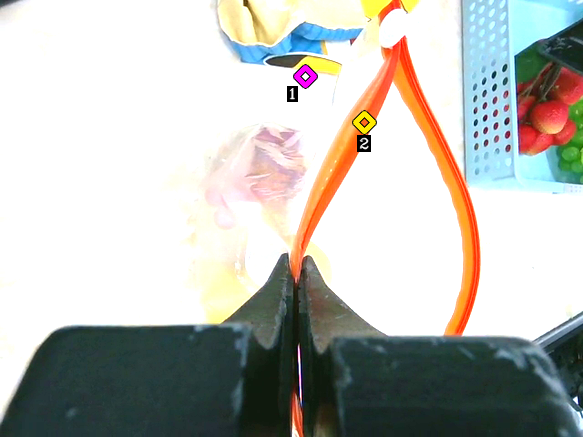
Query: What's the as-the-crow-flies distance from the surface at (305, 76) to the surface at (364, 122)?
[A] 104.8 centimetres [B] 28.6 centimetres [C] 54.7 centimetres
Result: B
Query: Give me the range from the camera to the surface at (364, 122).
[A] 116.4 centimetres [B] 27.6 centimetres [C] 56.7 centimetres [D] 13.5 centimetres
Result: D
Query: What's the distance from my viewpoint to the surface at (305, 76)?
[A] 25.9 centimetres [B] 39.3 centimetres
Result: B
